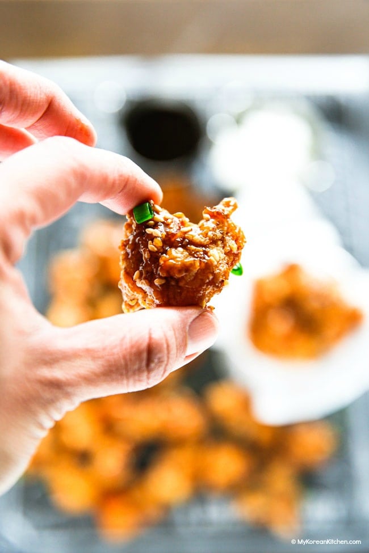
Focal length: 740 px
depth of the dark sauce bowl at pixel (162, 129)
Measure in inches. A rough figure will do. About 20 in.
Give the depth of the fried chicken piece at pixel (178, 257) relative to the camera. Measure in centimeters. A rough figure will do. Somewhere near 28 cm.
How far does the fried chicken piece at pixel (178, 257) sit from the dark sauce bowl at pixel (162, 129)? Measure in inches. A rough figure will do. I get 10 in.
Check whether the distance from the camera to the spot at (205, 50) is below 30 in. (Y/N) Y
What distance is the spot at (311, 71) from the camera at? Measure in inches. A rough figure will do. 23 in.
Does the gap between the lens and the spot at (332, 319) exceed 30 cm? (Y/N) Y
